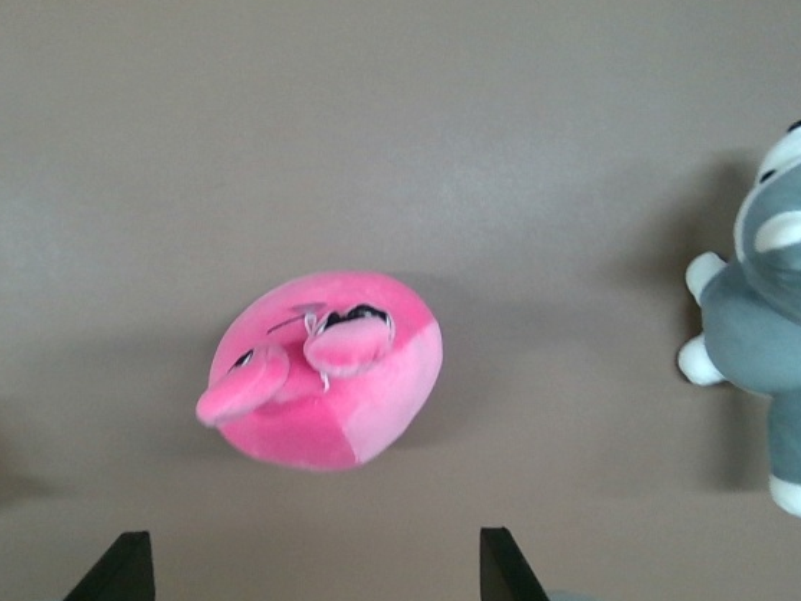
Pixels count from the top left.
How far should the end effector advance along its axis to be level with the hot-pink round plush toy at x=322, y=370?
164 millimetres

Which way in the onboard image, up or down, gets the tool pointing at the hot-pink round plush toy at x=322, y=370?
up

